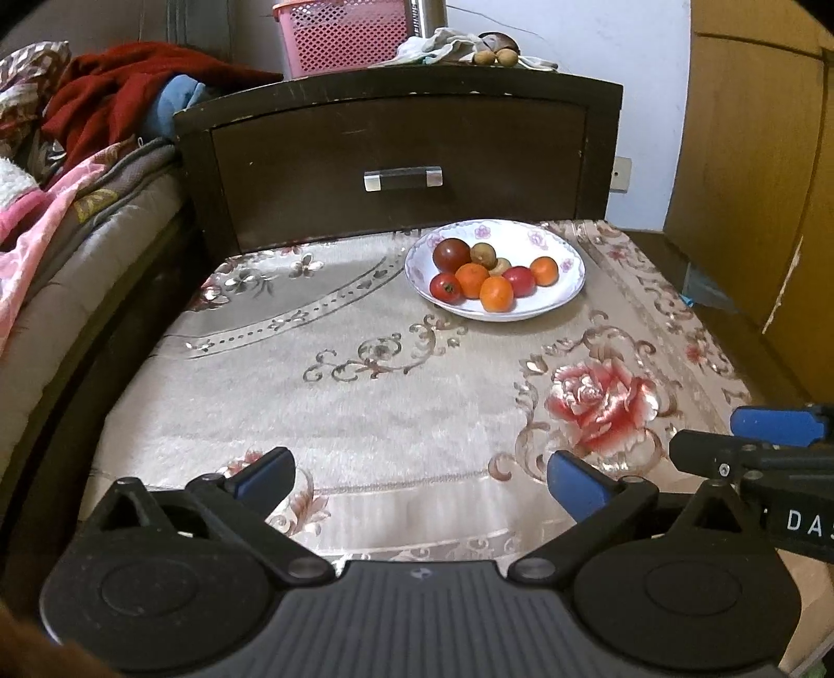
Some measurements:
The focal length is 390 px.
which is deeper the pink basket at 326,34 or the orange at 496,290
the pink basket
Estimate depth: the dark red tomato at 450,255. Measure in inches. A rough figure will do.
15 inches
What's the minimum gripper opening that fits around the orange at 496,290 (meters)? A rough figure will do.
0.03 meters
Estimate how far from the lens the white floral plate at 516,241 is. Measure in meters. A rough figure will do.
0.42 meters
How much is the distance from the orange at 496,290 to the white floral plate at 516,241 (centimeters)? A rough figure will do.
12 centimeters
